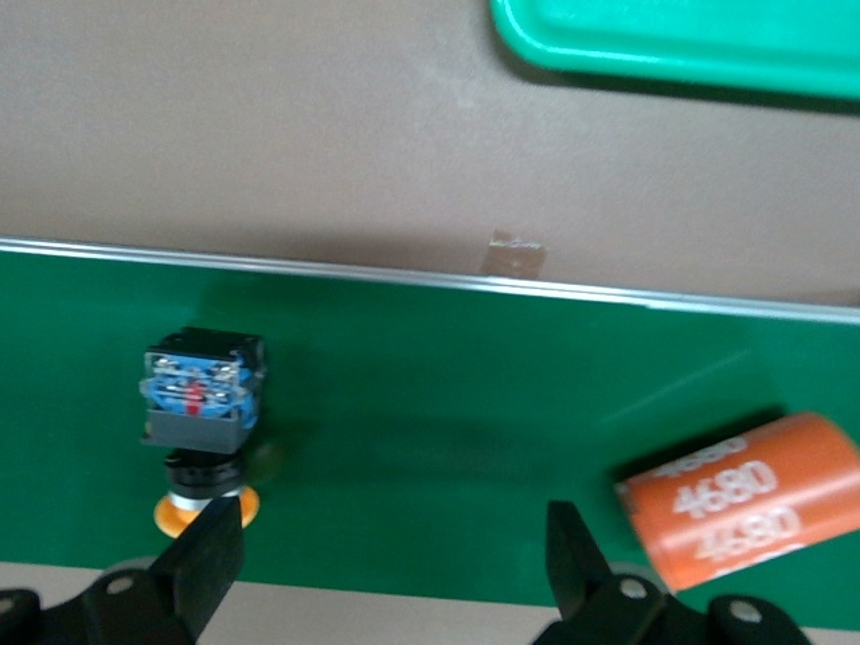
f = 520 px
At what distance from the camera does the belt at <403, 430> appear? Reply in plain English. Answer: Somewhere near 22 centimeters.
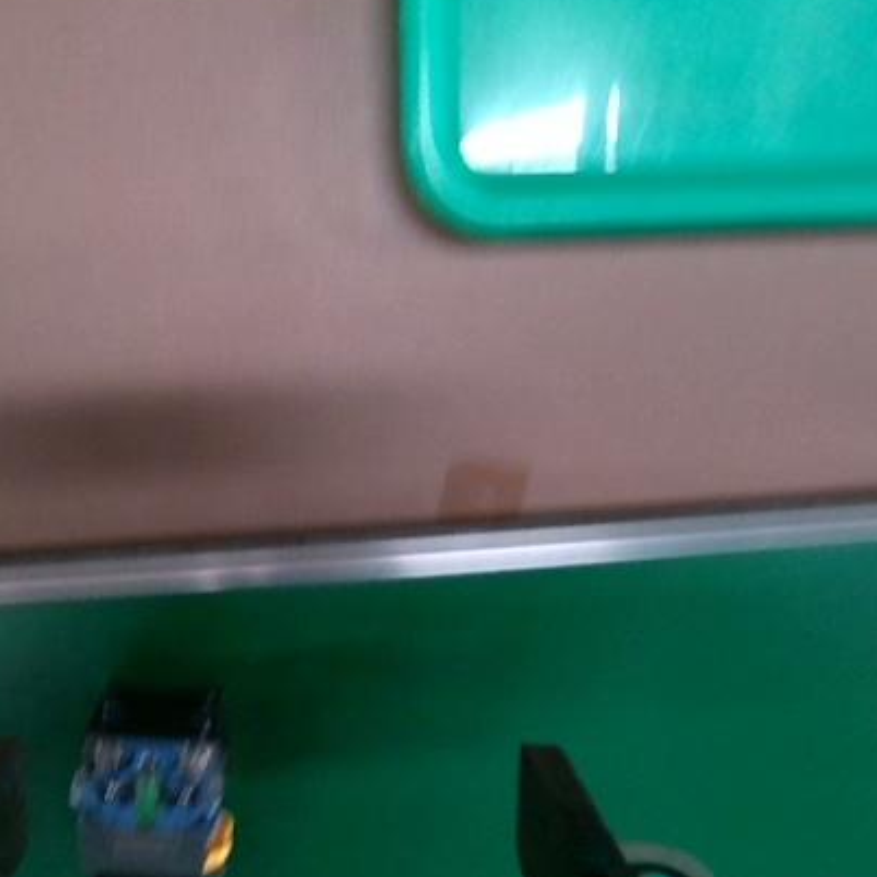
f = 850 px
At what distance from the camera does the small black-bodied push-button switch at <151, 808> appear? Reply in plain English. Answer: Somewhere near 22 centimeters.
